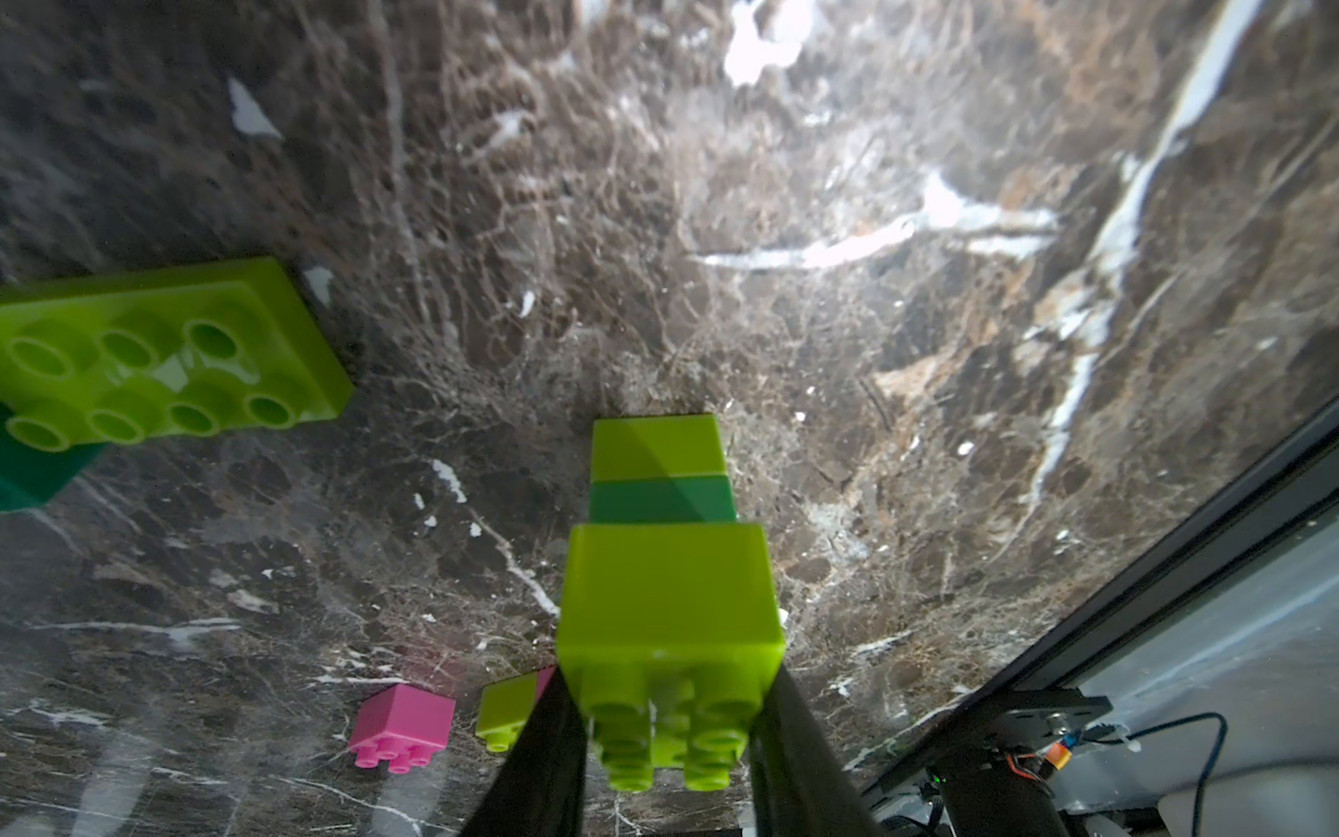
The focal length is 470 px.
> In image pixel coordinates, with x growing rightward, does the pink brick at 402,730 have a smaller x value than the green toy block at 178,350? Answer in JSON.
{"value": "no"}
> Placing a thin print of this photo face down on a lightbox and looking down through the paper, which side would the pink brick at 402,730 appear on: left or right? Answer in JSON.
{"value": "right"}
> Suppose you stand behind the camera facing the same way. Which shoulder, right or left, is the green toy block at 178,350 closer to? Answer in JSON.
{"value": "left"}
